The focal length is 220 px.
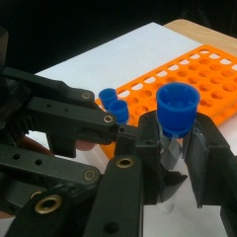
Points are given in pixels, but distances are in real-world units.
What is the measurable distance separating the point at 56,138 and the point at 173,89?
10.4 centimetres

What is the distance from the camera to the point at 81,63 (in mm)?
478

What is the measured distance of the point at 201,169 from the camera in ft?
0.242

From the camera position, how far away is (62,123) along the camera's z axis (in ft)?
0.425

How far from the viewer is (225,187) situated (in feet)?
0.226

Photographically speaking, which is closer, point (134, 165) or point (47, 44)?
point (134, 165)

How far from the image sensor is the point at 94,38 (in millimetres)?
1133

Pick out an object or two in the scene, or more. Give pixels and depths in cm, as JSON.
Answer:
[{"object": "blue cap", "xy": [178, 110], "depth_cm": 6.2}]

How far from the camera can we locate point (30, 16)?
35.54 inches

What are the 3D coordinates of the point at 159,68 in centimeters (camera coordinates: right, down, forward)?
(6.4, -7.7, 32.6)

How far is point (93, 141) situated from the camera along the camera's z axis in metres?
0.135

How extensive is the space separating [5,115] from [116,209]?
88 millimetres

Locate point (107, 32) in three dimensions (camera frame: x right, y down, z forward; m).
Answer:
(-0.051, -0.464, 1.172)

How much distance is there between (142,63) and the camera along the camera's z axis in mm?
431

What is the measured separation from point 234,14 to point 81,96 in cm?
154.3

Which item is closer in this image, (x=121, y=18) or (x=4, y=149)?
(x=4, y=149)

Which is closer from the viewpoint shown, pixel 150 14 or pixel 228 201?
pixel 228 201
